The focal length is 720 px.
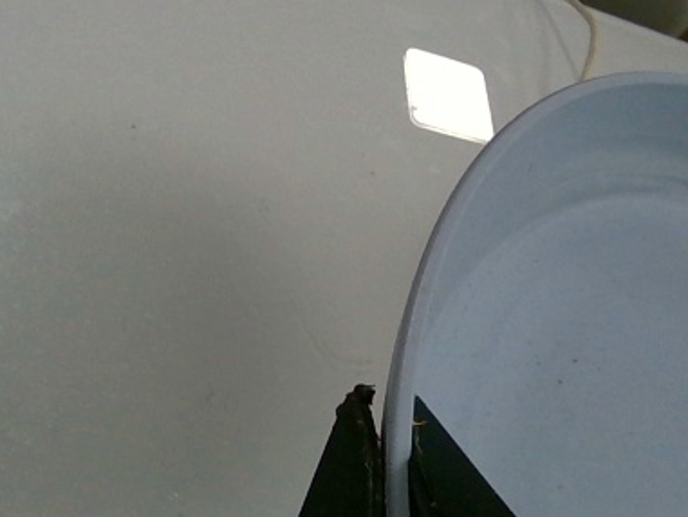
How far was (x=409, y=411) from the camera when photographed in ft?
0.295

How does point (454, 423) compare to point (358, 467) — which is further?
point (454, 423)

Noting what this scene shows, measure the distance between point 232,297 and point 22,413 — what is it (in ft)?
0.406

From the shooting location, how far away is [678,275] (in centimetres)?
16.2

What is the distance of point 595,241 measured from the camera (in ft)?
0.506

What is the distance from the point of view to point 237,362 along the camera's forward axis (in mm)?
378

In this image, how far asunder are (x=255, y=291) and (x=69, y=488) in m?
0.142

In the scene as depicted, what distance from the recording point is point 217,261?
1.317 feet

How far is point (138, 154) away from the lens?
0.412 meters

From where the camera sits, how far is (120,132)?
414mm

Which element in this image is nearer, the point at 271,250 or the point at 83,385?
the point at 83,385

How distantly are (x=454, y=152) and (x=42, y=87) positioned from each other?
0.287m

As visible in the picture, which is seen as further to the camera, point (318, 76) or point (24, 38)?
point (318, 76)

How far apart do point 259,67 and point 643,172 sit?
0.368 meters

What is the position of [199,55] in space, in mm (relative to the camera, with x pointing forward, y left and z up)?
(471, 96, 135)

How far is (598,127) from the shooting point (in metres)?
0.145

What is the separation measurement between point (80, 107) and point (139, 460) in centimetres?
20.7

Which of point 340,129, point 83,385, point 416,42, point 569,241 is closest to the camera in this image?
point 569,241

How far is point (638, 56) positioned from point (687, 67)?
67mm

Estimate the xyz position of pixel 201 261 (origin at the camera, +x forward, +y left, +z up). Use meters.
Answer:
(0.397, 0.079, -0.001)

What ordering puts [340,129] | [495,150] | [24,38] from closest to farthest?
[495,150] < [24,38] < [340,129]

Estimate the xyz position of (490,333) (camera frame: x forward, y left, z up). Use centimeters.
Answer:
(13.2, -2.6, -1.3)

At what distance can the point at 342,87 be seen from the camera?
515 mm
